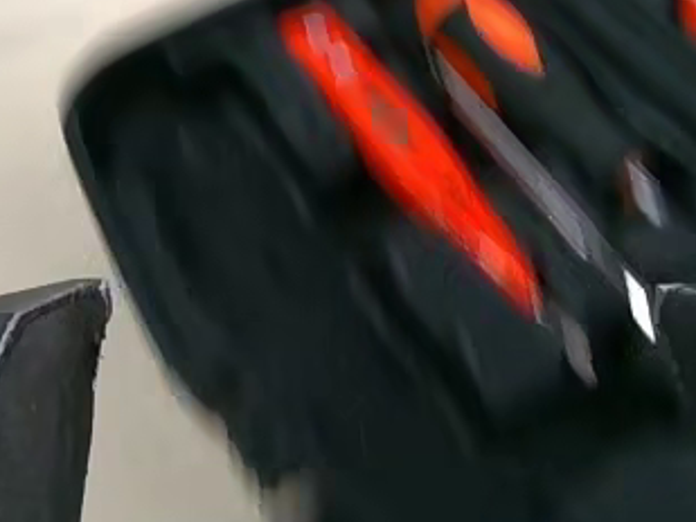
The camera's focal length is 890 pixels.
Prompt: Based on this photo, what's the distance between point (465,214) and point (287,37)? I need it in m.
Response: Roughly 0.076 m.

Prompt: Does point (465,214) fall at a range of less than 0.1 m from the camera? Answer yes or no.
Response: No.

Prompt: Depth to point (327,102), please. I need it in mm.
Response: Roughly 234 mm.

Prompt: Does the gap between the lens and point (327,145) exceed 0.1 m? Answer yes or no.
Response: Yes.

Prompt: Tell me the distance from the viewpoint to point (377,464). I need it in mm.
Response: Roughly 180 mm.

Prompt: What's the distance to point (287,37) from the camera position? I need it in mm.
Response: Roughly 246 mm.

